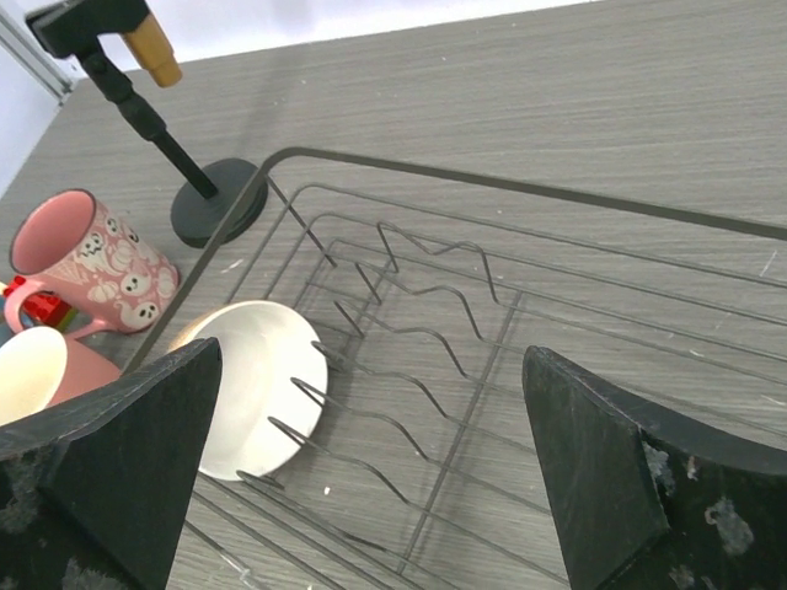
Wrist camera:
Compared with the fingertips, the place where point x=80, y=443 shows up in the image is lower.
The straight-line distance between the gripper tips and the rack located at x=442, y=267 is 29.0 centimetres.
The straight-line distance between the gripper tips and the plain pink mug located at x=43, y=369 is 35.4 centimetres.
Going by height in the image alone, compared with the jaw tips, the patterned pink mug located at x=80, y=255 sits higher.
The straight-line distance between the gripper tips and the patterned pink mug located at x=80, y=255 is 36.2 centimetres.
